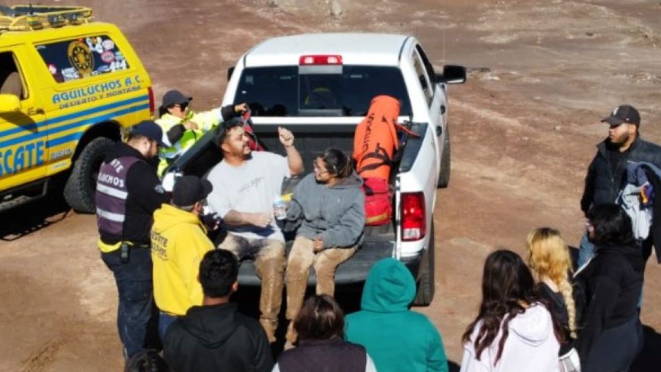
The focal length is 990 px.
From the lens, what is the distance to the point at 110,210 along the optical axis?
6449 mm

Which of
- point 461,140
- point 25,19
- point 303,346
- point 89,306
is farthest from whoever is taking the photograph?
point 461,140

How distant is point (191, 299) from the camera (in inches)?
216

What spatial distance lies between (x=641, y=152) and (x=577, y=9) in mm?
20888

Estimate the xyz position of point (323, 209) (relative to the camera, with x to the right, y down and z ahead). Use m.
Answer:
(-0.05, 0.16, 6.59)

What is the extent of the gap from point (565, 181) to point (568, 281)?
663cm

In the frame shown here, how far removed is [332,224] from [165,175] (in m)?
1.41

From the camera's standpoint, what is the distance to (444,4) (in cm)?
2826

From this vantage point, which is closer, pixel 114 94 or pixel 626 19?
pixel 114 94

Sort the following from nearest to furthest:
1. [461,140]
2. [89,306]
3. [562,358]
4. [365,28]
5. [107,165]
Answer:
[562,358], [107,165], [89,306], [461,140], [365,28]

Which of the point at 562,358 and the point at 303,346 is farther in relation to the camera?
the point at 562,358

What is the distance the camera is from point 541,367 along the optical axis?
4555mm

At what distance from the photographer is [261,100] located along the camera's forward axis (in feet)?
29.2

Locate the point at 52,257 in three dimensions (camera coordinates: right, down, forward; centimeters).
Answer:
(-270, 69, 952)

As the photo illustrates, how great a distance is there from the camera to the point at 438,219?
10.4m

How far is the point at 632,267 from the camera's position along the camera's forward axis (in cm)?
531

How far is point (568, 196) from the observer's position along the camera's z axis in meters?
11.1

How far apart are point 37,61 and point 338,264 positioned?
181 inches

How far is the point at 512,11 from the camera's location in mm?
26708

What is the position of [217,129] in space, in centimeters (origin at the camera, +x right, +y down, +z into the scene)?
(-85, -42, 745)

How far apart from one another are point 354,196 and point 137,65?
5.28 metres

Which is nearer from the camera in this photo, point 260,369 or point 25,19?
point 260,369

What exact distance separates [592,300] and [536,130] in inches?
359
